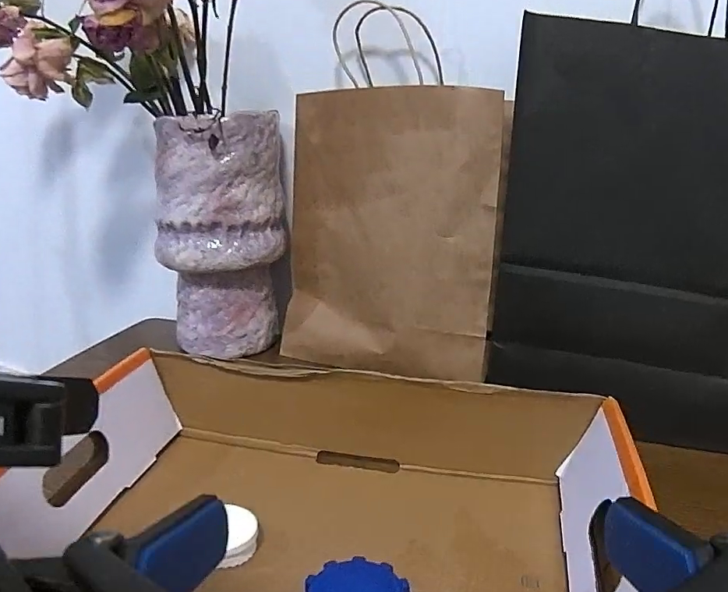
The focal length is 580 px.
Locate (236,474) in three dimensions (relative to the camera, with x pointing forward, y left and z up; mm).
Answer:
(381, 90, -121)

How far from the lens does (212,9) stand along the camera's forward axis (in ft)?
1.911

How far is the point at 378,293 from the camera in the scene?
529mm

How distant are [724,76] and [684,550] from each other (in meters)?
0.394

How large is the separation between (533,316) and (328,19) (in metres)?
0.367

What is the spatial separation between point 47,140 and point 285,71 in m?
0.410

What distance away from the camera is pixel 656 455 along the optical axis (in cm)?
40.4

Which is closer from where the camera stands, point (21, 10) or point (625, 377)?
point (625, 377)

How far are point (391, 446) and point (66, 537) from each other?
0.737 feet

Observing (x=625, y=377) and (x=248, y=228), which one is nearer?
(x=625, y=377)

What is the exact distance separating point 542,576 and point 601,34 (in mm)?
376

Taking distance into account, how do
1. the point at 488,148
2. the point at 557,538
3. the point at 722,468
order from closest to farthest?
the point at 557,538, the point at 722,468, the point at 488,148

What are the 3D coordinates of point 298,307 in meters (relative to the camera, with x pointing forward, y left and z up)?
(0.586, 0.067, -0.011)

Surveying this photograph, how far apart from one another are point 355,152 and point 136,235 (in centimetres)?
35.2

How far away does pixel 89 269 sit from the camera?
30.27 inches

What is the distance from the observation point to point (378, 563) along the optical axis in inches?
10.77

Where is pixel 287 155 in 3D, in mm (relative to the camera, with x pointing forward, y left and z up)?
(608, 84, 151)

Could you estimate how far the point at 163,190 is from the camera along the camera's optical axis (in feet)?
1.731

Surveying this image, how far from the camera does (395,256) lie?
1.693 feet

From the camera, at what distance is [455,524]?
33.1 cm

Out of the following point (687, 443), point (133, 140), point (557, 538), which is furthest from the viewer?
point (133, 140)

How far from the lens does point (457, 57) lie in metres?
0.520
